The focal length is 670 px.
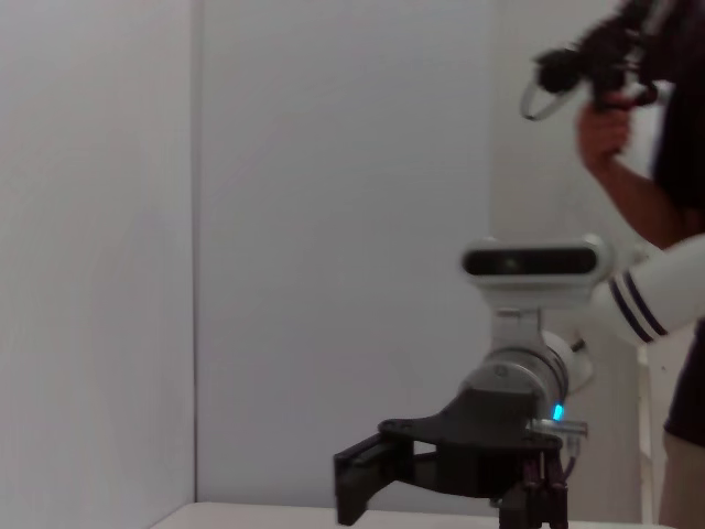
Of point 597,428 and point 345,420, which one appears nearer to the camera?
point 345,420

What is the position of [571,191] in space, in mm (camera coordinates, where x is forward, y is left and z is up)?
(1303, -436, 147)

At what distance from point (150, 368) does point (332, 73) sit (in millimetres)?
415

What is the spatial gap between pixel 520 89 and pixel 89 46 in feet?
2.953

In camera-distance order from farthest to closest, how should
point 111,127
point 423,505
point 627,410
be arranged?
point 627,410 > point 423,505 > point 111,127

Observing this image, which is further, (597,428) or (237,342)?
(597,428)

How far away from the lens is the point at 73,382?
61.9cm

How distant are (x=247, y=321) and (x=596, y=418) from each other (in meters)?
0.934

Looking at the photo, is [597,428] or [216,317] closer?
[216,317]

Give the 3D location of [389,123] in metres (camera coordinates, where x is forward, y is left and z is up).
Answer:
(0.819, -0.054, 0.175)

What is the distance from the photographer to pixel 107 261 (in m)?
0.673

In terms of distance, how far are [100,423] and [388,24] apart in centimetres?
56.0

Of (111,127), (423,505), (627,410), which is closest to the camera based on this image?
(111,127)

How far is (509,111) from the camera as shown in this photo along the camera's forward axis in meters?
1.324

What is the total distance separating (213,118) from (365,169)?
21.0 centimetres

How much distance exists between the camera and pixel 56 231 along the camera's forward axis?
0.602 metres

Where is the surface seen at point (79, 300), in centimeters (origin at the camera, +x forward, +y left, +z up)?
(63.1, 24.7, -3.1)

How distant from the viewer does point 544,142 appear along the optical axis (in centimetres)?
131.2

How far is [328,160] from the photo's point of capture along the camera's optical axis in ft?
2.728

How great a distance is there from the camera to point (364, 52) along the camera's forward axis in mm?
829

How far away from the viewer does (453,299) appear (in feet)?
2.626

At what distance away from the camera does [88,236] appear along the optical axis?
64.6 centimetres

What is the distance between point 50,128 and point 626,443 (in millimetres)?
1303
